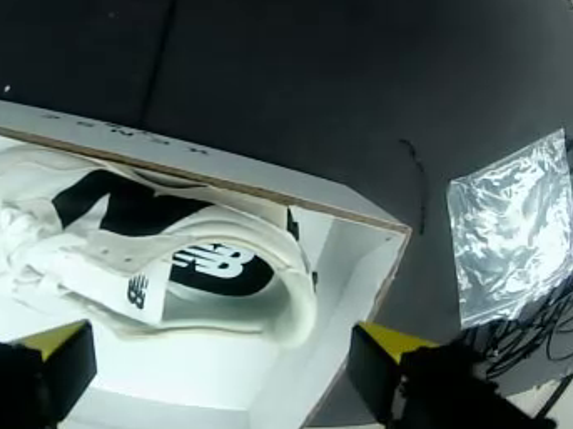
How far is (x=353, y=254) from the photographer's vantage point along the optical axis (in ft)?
0.911

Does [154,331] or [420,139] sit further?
[420,139]

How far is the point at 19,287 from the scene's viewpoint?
174 millimetres

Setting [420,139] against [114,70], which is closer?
[114,70]

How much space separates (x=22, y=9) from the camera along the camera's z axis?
18.8 cm

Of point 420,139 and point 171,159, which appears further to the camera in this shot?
point 420,139

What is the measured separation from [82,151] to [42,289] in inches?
3.75

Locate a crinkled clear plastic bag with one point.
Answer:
[513,204]

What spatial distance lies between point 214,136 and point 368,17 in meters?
0.171

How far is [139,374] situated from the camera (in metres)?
0.322

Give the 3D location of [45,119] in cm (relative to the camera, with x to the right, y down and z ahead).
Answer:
(-15.6, -6.4, 18.6)

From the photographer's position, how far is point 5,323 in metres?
0.264

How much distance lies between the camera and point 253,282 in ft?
0.862

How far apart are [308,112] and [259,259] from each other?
0.125 meters

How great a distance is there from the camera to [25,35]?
198 mm

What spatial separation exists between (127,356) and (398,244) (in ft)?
0.908

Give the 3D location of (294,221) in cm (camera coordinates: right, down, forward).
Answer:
(0.7, 0.6, 30.1)

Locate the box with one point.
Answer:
[131, 137]

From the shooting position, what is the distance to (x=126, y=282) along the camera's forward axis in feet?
0.588
